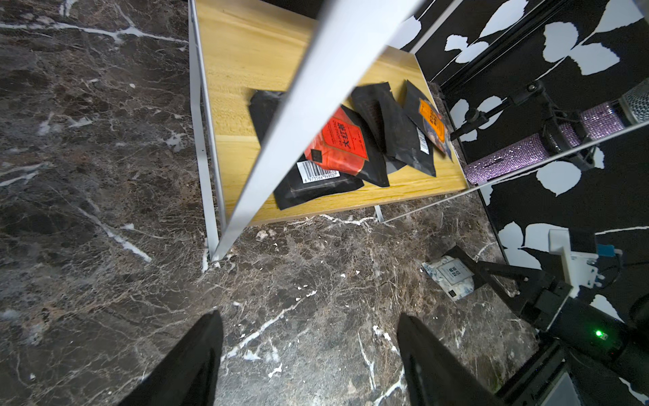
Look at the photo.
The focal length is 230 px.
If you want to line up with the microphone, is it a left or a right move? Use a full sentence. Compared with the jaws, the microphone is off to the right.
Distance the end effector must still advance to come level with the microphone? Use a full sentence. Only counting the approach direction, the microphone is forward of the fingertip plane by 295 millimetres.
